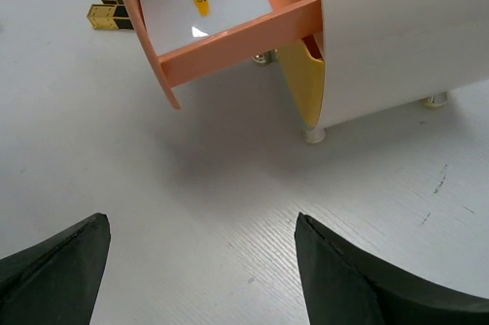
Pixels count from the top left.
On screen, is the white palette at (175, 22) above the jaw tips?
Yes.

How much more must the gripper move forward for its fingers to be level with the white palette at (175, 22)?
5.4 in.

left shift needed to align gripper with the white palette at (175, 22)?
Yes.

